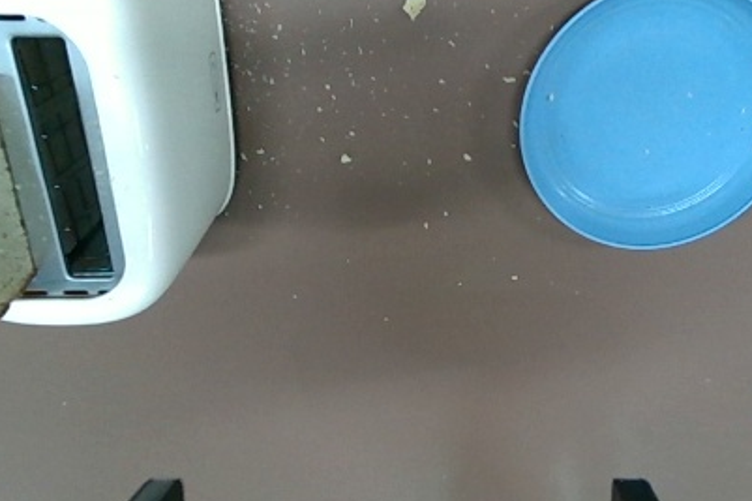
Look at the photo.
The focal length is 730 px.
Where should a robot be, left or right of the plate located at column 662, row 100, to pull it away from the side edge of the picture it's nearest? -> Left.
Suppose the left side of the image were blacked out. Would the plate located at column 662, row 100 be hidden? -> No.
